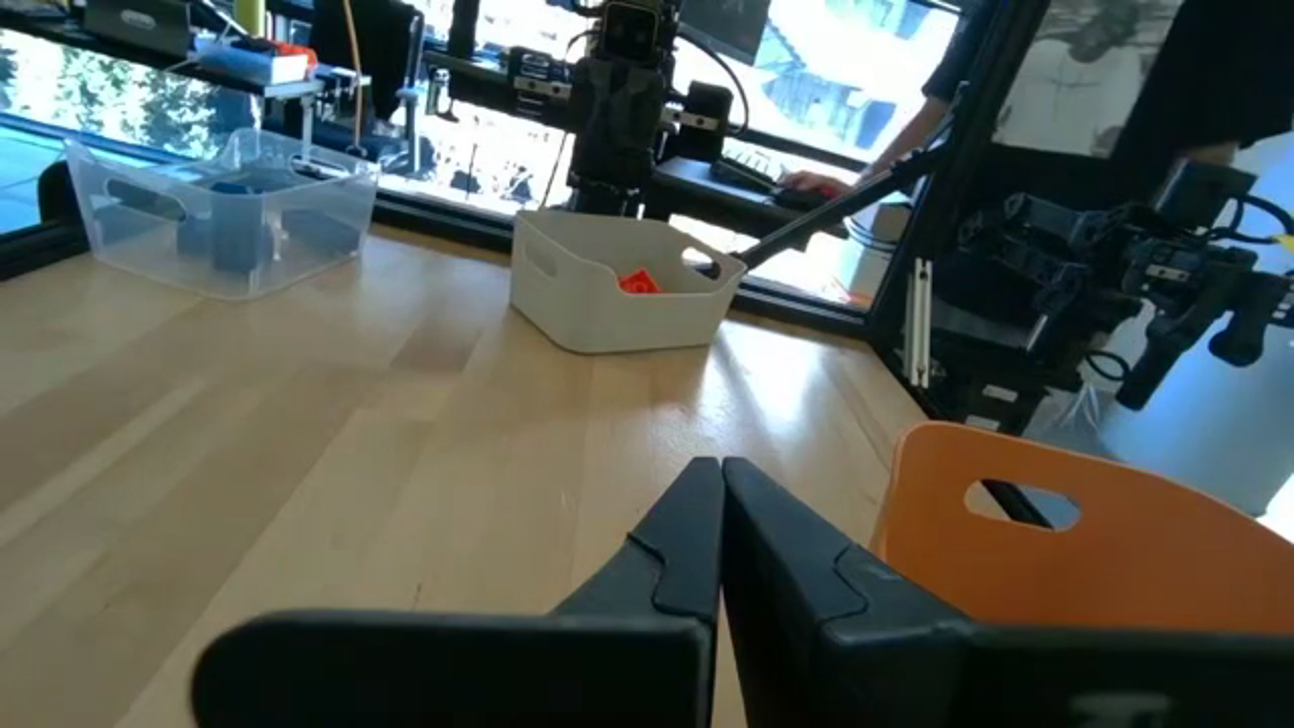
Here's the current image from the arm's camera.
Estimate the white bin at (550, 276)'s real width, not how big it looks in the image.
1) 15.8 inches 2) 30.7 inches 3) 4.2 inches 4) 8.1 inches
4
what depth is the white bin at (550, 276) at
1) 39.0 inches 2) 12.6 inches 3) 22.2 inches
3
